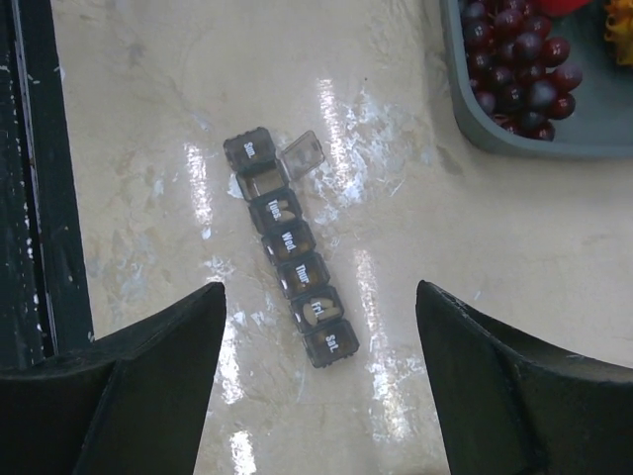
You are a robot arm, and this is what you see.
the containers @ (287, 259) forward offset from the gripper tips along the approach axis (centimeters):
10.6
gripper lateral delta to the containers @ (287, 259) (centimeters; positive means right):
-2.8
